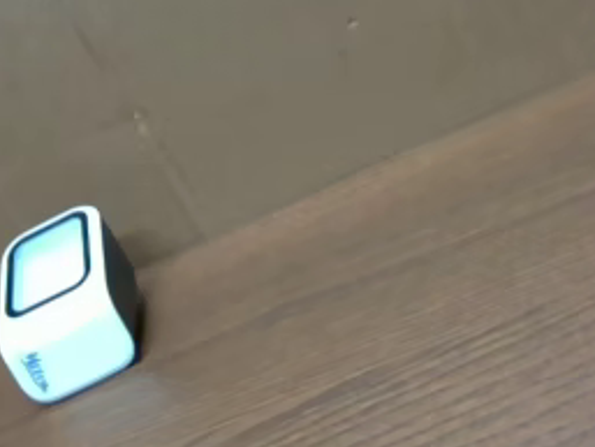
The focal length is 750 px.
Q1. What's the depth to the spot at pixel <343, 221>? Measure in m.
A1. 0.587

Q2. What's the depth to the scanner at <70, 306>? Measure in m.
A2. 0.528

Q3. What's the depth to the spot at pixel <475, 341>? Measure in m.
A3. 0.402

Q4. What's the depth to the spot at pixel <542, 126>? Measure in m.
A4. 0.571

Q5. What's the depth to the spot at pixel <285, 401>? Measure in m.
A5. 0.432

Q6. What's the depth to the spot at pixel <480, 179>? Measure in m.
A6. 0.548

